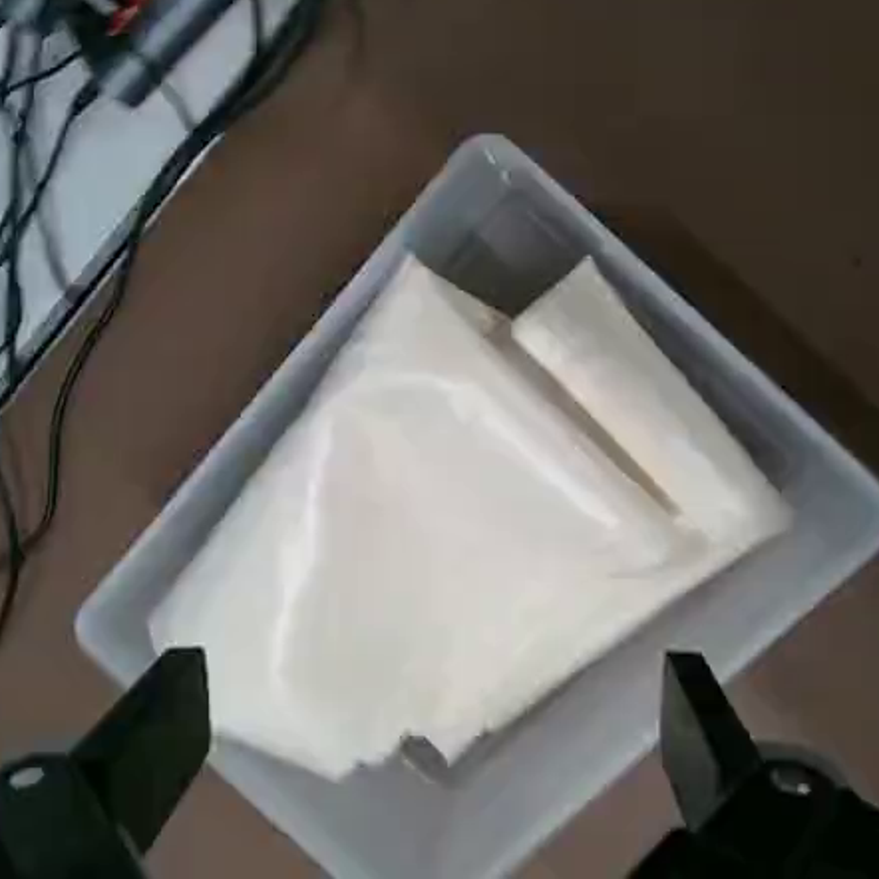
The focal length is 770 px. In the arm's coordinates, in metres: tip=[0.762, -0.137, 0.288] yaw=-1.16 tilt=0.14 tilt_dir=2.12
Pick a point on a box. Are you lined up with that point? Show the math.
Box: at (802, 526)
Spot straight below the gripper: (537, 453)
Offset right in the picture ≈ 0.128 m
Offset up in the picture ≈ -0.038 m
Picture right, in the arm's axes = (cos(yaw), sin(yaw)) = (cos(-1.16), sin(-1.16)) = (0.399, -0.917)
Picture up, in the arm's axes = (-sin(yaw), cos(yaw)) = (0.917, 0.399)
Move = offset right * picture right + offset up * picture up = 0.128 * (0.399, -0.917) + (-0.038) * (0.917, 0.399) = (0.016, -0.133) m
New position = tip + move = (0.762, -0.137) + (0.016, -0.133) = (0.778, -0.270) m
Length of the move = sqrt(0.016^2 + (-0.133)^2) = 0.134 m
Lined up (within 0.02 m)? 0.134 >= 0.02, so no
